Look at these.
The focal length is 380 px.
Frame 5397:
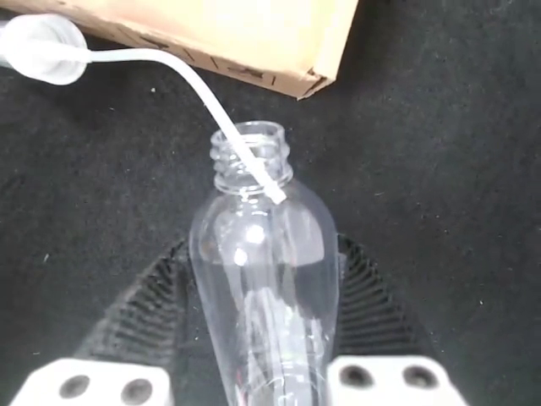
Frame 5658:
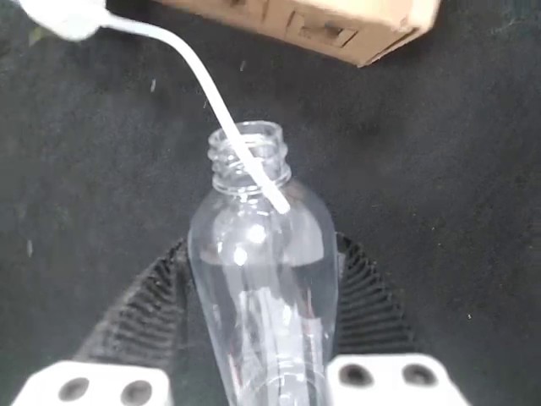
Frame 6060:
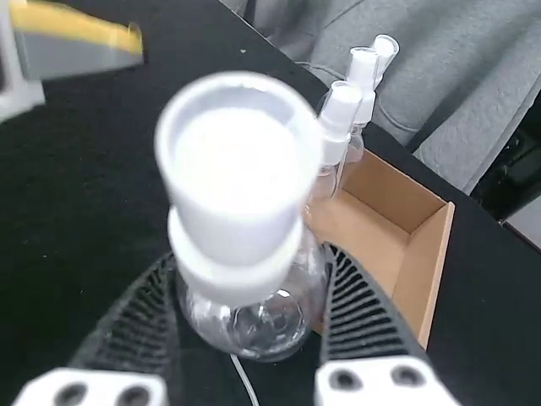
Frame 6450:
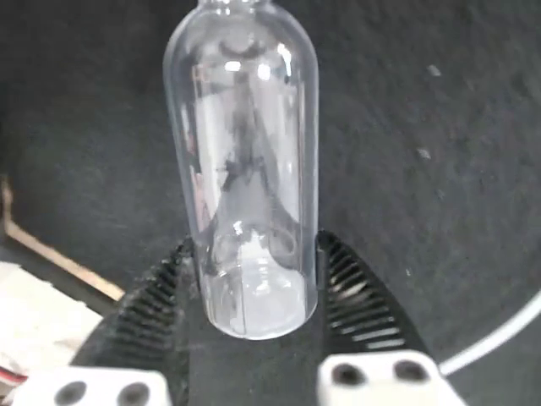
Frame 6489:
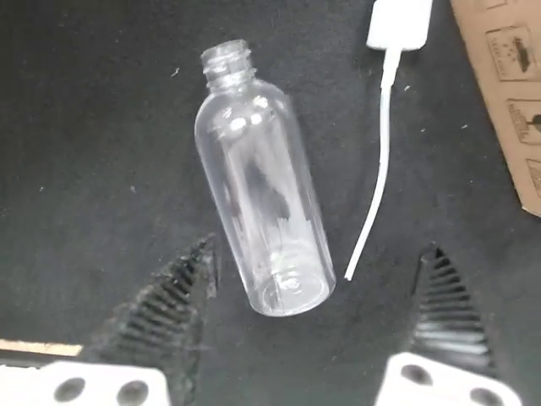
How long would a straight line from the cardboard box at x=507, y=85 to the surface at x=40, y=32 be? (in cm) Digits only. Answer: 20.3
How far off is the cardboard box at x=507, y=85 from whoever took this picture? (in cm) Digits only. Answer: 17.1
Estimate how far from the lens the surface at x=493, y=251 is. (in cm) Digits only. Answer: 21.8
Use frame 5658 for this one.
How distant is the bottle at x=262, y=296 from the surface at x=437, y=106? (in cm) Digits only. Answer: 12.3
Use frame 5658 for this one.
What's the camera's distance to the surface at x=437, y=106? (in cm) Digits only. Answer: 17.5
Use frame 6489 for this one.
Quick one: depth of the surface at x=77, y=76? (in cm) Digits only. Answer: 16.7
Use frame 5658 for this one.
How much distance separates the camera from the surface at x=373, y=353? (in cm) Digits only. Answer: 8.4
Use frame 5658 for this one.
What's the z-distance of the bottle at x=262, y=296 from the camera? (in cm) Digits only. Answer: 11.0
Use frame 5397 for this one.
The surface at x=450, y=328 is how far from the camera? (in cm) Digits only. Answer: 18.6
